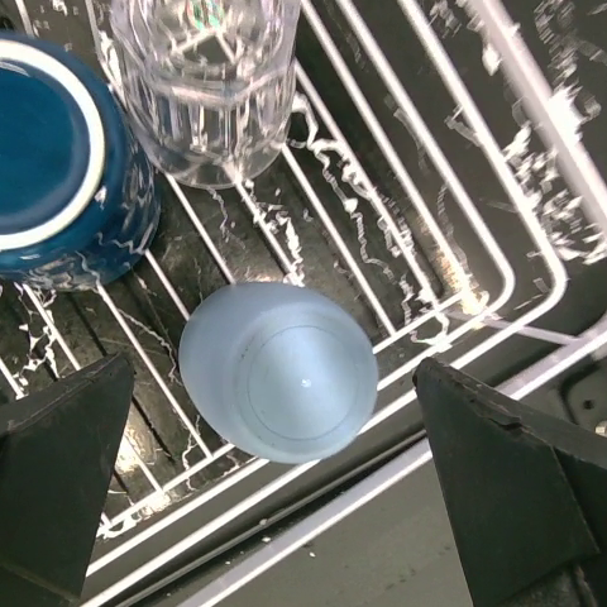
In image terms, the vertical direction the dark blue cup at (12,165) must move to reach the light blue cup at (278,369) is down.
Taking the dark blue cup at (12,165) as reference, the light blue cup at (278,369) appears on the right side in the photo.
